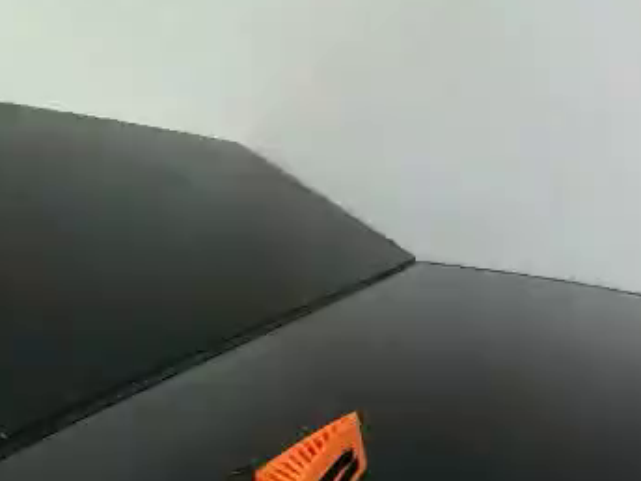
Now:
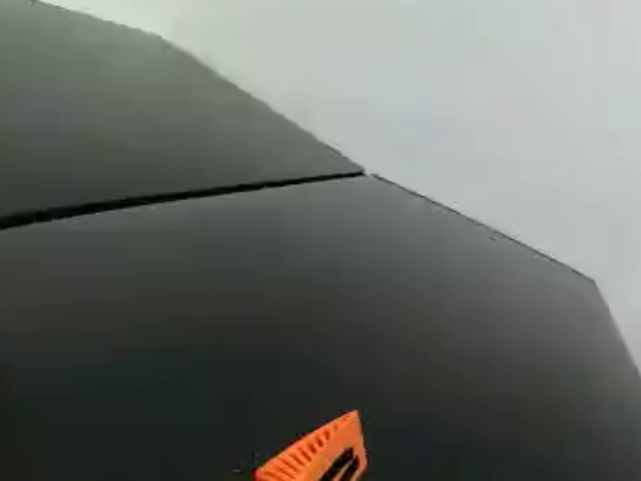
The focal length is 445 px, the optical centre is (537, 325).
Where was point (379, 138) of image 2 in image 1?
[428, 228]
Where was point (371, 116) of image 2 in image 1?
[422, 208]
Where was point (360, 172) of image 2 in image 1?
[411, 260]
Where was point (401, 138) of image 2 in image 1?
[448, 228]
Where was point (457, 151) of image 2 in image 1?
[499, 239]
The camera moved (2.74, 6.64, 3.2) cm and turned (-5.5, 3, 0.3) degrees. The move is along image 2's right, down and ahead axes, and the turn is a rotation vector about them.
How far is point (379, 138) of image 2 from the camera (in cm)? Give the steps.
Match in image 1: (428, 228)
Lens distortion: small
Without the rotation = (428, 228) rotated by (5.5, -3, -0.3) degrees = (399, 181)
Parallax in y = 181 − 138 = 43 px
Pixels from centre = 181 − 325 = -144 px
Depth = (focal length × move down − pixels from centre × move ahead) / parallax = (445 × 6.64 − (-144) × 3.2) / 43 = (2954.8 − (-460.8)) / 43 = 3415.6 / 43 = 79.4 cm
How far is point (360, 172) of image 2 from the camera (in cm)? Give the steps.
Match in image 1: (411, 260)
Lens distortion: small
Without the rotation = (411, 260) rotated by (5.5, -3, -0.3) degrees = (382, 215)
Parallax in y = 215 − 172 = 43 px
Pixels from centre = 215 − 325 = -110 px
Depth = (focal length × move down − pixels from centre × move ahead) / parallax = (445 × 6.64 − (-110) × 3.2) / 43 = (2954.8 − (-352)) / 43 = 3306.8 / 43 = 76.9 cm
